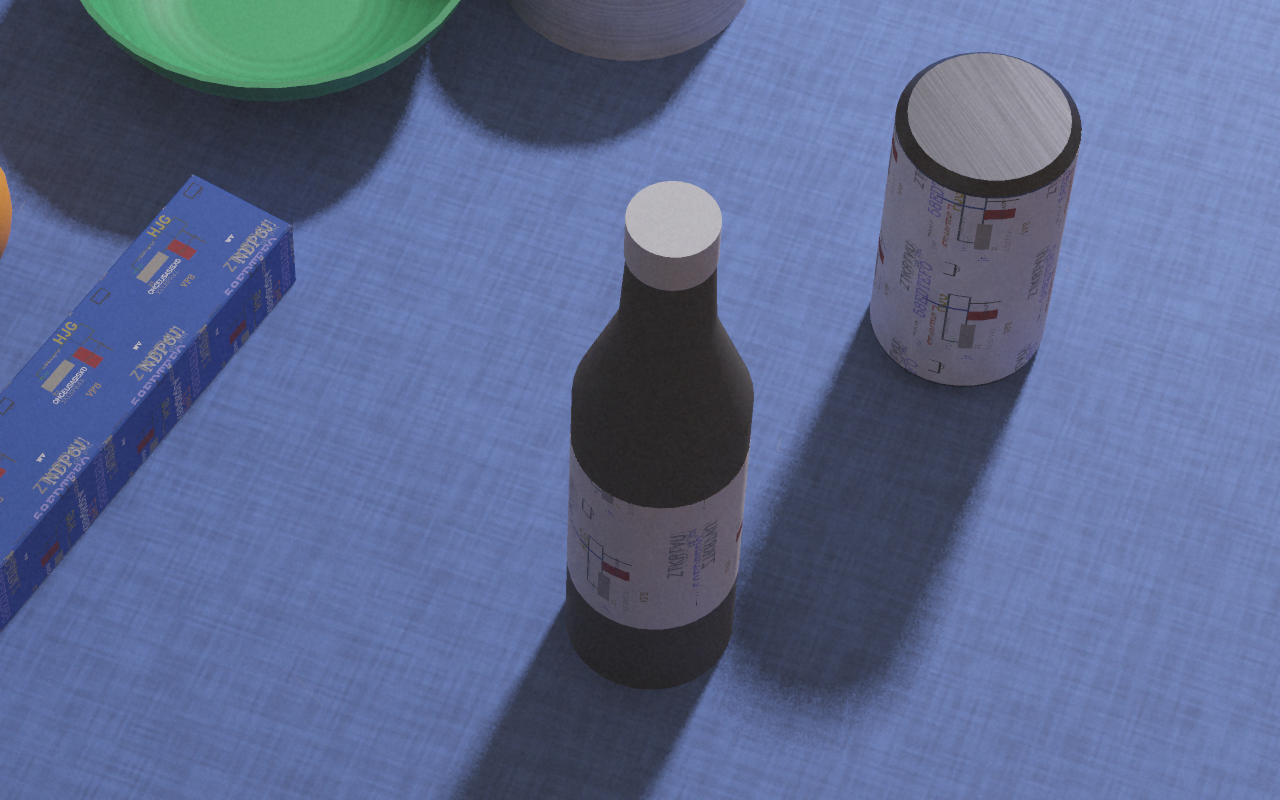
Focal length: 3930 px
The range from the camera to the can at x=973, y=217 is 1.38 m.
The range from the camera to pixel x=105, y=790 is 1.36 m.
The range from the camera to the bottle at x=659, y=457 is 1.27 m.
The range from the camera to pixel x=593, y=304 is 1.48 m.
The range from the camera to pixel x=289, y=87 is 1.48 m.
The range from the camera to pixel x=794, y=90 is 1.55 m.
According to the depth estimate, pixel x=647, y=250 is 1.21 m from the camera.
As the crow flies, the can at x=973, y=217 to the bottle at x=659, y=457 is 0.18 m.
